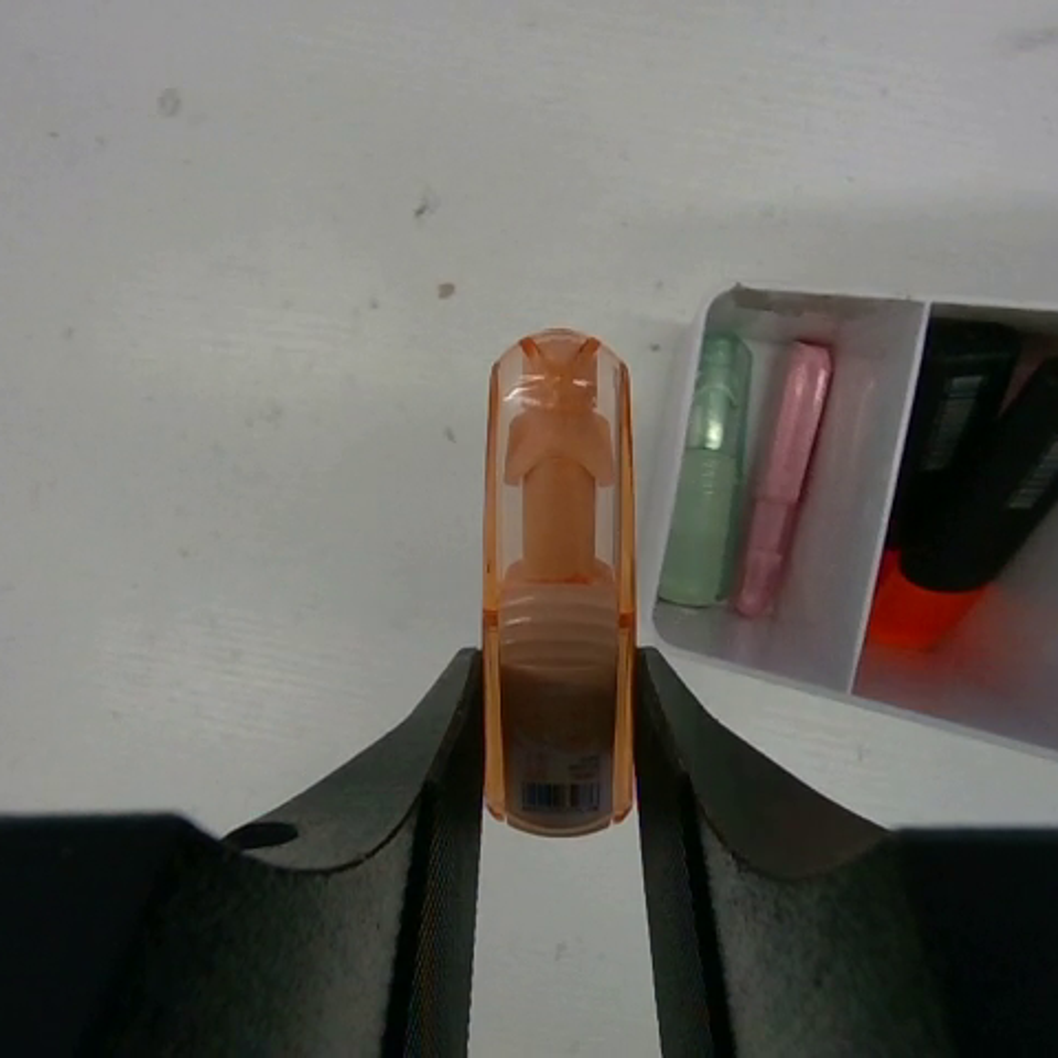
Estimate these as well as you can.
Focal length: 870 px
How much does the stubby orange highlighter @ 560,541 measure along its longest side, in centimetres? I'd guess 7.7 centimeters.
teleop here, will the stubby orange highlighter @ 560,541 fit between the pads at 1.1 centimeters open? no
Say which is nearer to the lens: the white organizer @ 1034,673 or the stubby orange highlighter @ 560,541. The stubby orange highlighter is nearer.
